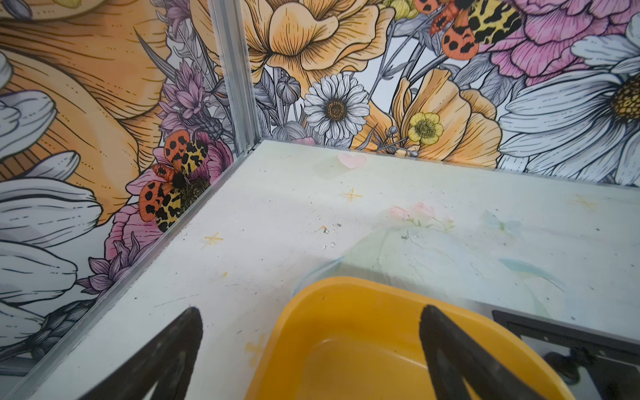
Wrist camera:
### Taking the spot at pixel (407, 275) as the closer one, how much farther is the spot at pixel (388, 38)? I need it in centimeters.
11.7 centimeters

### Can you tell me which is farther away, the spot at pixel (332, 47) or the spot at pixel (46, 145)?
the spot at pixel (332, 47)

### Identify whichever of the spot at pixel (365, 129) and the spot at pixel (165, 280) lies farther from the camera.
the spot at pixel (365, 129)

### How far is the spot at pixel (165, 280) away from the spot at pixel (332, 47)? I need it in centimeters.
39.8 centimeters

